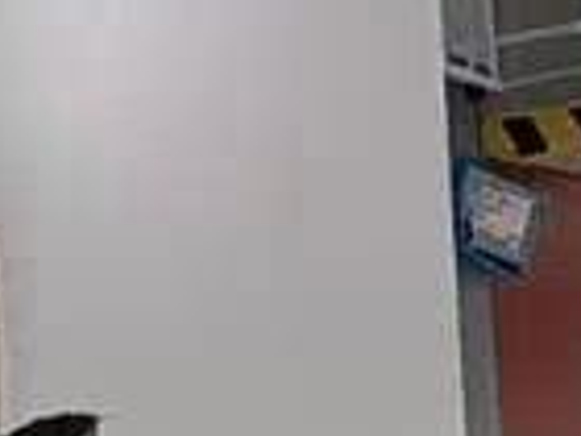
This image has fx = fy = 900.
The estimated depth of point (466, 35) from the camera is 206.1 centimeters.
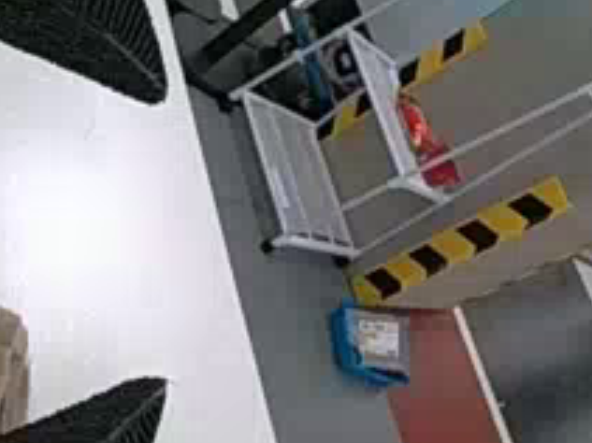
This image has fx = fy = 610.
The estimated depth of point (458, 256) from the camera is 192.4 centimeters.
